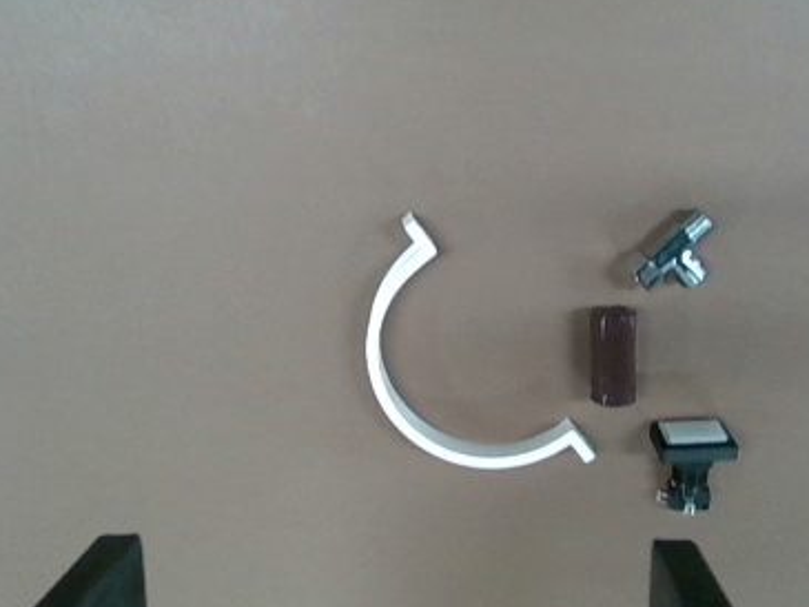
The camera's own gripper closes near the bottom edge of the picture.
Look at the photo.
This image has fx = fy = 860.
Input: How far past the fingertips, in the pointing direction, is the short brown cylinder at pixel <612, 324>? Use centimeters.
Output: 37.8 centimeters
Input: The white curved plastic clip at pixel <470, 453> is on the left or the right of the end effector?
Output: Right
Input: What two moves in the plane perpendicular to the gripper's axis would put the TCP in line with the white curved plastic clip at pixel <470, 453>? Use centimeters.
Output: 2.3 centimeters right / 9.8 centimeters down
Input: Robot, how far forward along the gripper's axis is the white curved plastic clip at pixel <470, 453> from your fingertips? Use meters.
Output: 0.394 meters
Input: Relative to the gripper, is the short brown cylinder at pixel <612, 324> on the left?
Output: No
